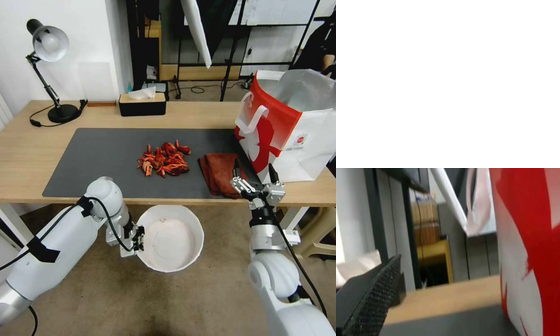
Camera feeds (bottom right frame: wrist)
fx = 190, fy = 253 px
Input: What's the distance to point (465, 320) from the camera position, in metres? Roughly is fine.
Output: 0.49
Input: What's the camera depth reading for point (490, 299), in metres? Roughly is fine.
Output: 0.57
Input: Depth estimate for point (546, 214), please. (Unit: metres) Roughly is fine.
Output: 0.19
Input: Which is the more distant of point (388, 184) and point (356, 315)?
Output: point (388, 184)
Input: Can you tell me which is farther away, point (557, 169) or point (383, 311)?
Output: point (557, 169)
Input: Compute the norm of the vector from point (557, 169) to point (546, 214). (Unit: metres) Roughly is fine.
Output: 0.04
